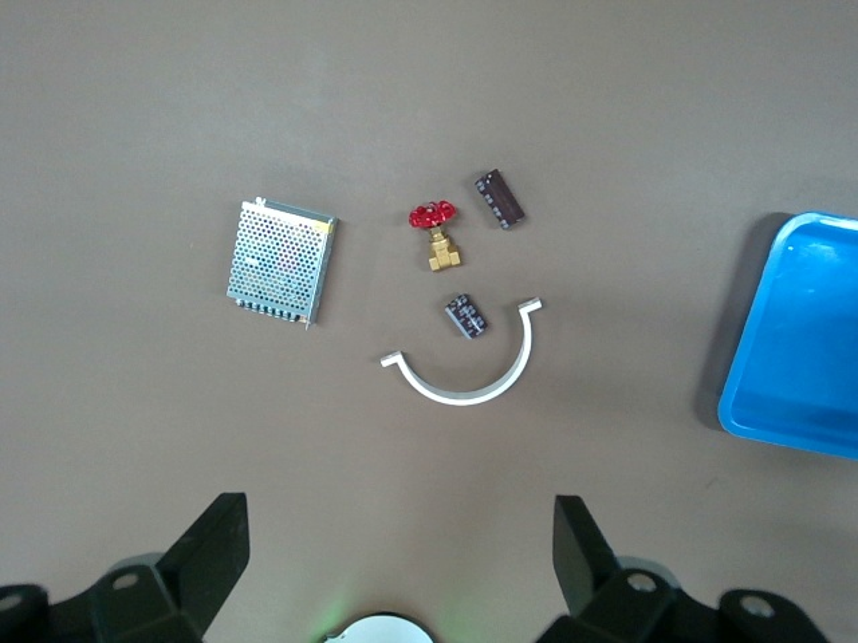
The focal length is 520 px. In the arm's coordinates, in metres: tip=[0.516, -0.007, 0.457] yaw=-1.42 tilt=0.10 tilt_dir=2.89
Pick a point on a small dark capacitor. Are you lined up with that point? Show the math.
Small dark capacitor: pixel (465, 316)
Spot straight below the gripper: (439, 310)
Error right in the image ≈ 0.031 m
Error up in the image ≈ -0.005 m
Image right, in the arm's axes = (cos(yaw), sin(yaw)) = (cos(-1.42), sin(-1.42)) = (0.150, -0.989)
Image up, in the arm's axes = (-sin(yaw), cos(yaw)) = (0.989, 0.150)
Move = error right · image right + error up · image up = 0.031 · (0.150, -0.989) + (-0.005) · (0.989, 0.150) = (0.000, -0.031) m
Goal = tip + move = (0.516, -0.007) + (0.000, -0.031) = (0.516, -0.038) m
Distance to move = √(0.000² + (-0.031)²) = 0.031 m
Lined up (within 0.02 m)? 0.031 ≥ 0.02, so no
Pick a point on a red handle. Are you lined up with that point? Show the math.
Red handle: pixel (432, 213)
Spot straight below the gripper: (439, 310)
Error right in the image ≈ -0.004 m
Error up in the image ≈ 0.112 m
Image right, in the arm's axes = (cos(yaw), sin(yaw)) = (cos(-1.42), sin(-1.42)) = (0.150, -0.989)
Image up, in the arm's axes = (-sin(yaw), cos(yaw)) = (0.989, 0.150)
Move = error right · image right + error up · image up = -0.004 · (0.150, -0.989) + 0.112 · (0.989, 0.150) = (0.110, 0.021) m
Goal = tip + move = (0.516, -0.007) + (0.110, 0.021) = (0.626, 0.014) m
Distance to move = √(0.110² + 0.021²) = 0.112 m
Lined up (within 0.02 m)? 0.112 ≥ 0.02, so no
